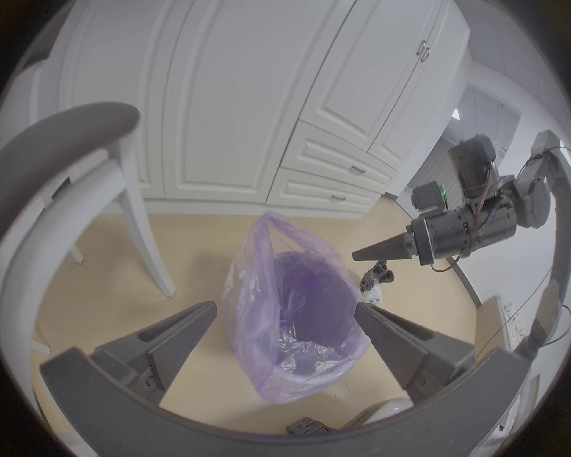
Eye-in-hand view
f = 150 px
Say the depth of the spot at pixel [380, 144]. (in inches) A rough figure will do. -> Roughly 24 in
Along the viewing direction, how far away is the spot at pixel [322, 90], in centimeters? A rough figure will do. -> Roughly 38 cm
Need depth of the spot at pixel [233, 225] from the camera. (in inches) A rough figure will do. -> Roughly 25 in
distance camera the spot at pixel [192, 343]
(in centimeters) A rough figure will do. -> Roughly 6 cm
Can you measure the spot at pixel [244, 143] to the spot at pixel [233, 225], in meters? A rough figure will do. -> Roughly 0.33 m
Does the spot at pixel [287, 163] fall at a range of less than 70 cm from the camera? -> Yep
